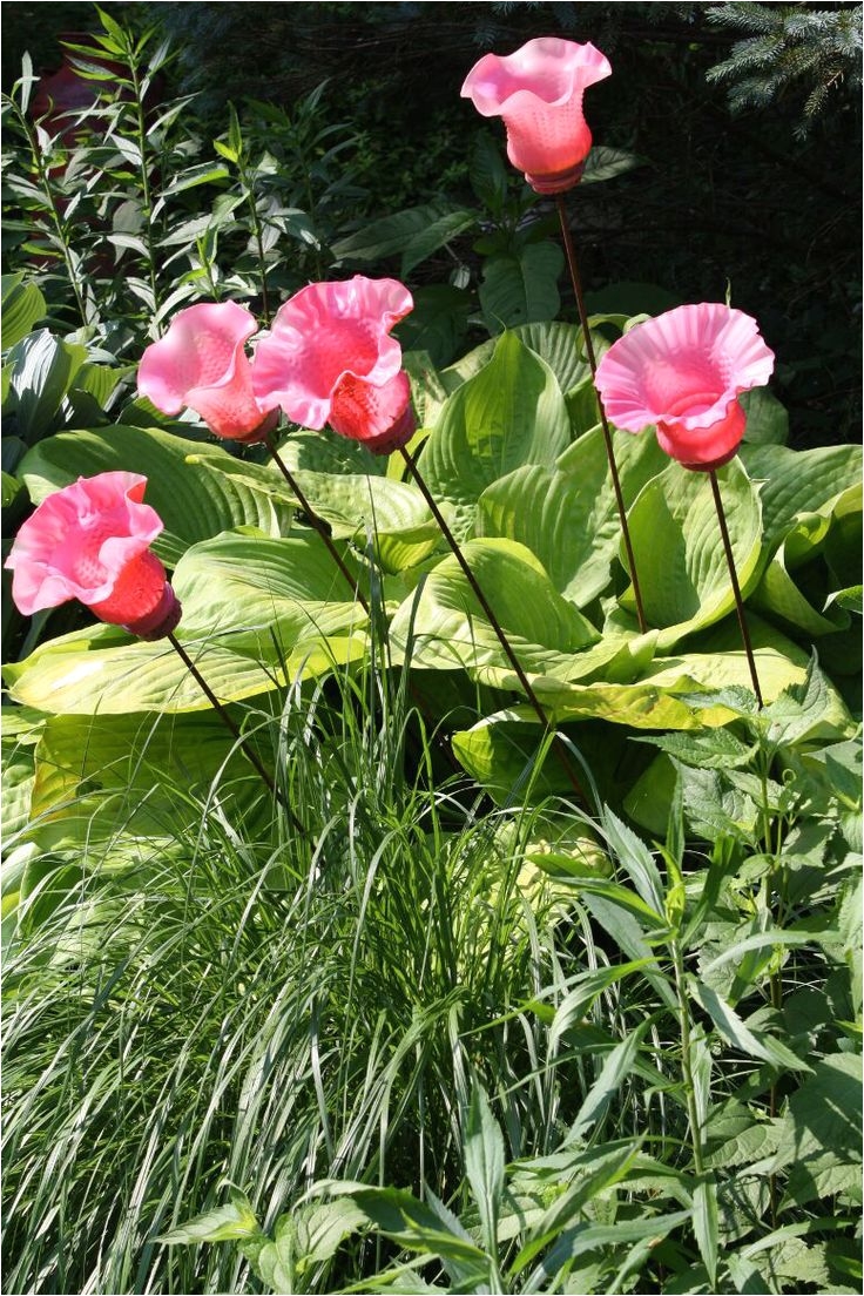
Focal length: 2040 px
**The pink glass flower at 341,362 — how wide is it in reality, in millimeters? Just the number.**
188

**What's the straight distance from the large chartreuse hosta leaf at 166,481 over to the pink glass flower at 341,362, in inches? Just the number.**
34.8

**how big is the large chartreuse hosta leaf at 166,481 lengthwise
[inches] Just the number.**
15.0

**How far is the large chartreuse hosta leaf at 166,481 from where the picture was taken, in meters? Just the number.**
2.947

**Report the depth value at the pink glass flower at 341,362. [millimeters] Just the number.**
2112

